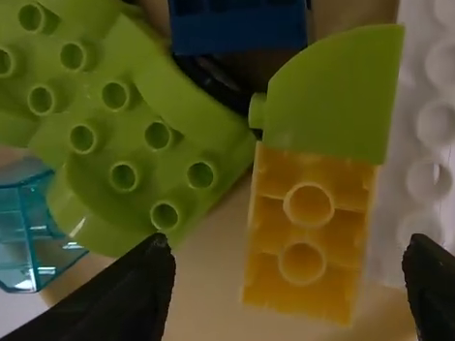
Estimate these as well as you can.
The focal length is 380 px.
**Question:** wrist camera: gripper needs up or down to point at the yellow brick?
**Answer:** Down

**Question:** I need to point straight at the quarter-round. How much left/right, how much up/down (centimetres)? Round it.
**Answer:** Right 1 cm, up 4 cm

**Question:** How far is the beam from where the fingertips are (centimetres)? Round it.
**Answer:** 5 cm

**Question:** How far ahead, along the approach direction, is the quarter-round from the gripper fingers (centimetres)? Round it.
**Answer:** 1 cm

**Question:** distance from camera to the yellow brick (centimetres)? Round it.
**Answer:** 10 cm

